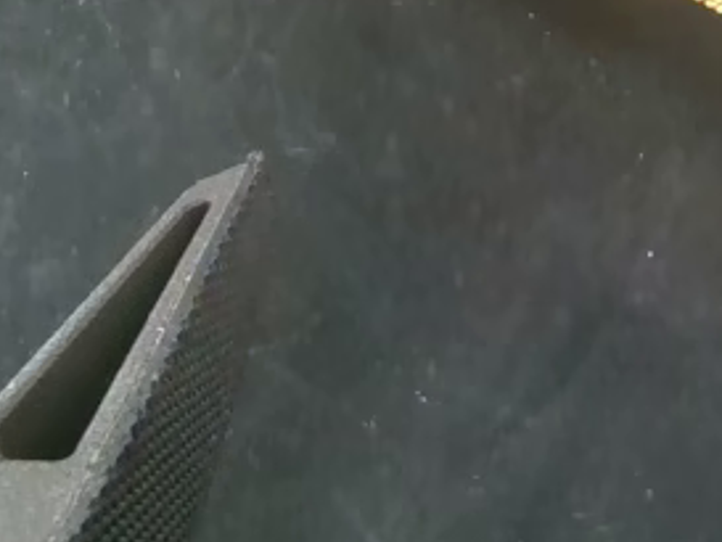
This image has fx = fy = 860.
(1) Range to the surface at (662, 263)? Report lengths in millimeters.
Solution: 235 mm from the camera.
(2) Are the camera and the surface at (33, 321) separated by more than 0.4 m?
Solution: No
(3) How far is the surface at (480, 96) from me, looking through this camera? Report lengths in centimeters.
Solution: Roughly 25.1 cm.
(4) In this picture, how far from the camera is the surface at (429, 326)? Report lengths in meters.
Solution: I'd estimate 0.249 m.
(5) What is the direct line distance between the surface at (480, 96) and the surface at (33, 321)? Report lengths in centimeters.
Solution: ~14.9 cm
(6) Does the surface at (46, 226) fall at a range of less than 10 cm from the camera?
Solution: No
